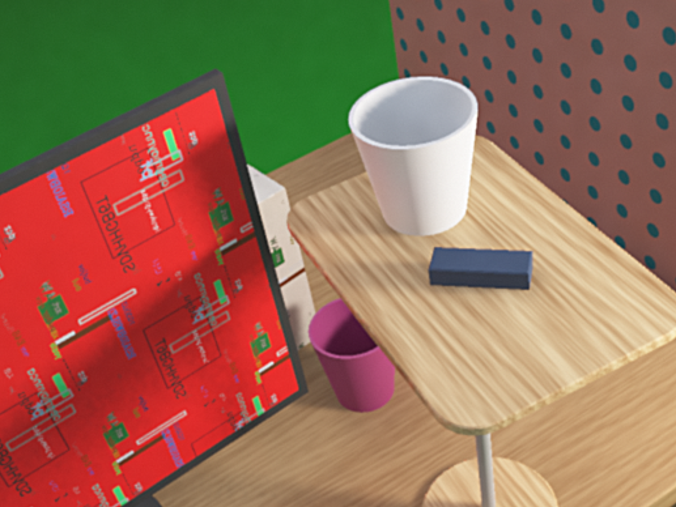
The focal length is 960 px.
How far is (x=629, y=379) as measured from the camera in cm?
91.1

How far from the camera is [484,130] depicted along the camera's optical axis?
1.188 m

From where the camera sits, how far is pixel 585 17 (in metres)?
0.933

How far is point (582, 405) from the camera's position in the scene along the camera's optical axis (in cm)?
89.6

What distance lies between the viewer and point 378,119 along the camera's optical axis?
65.9 centimetres

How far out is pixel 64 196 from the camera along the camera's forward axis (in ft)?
1.996

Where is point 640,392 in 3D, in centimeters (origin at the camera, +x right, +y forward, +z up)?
(28.5, 89.7, -13.1)

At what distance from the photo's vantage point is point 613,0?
2.913 ft

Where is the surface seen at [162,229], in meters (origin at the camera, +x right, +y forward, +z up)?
(-0.120, 0.665, 0.016)

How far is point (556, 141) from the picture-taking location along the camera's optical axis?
3.498ft

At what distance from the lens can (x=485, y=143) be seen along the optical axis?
0.724 m
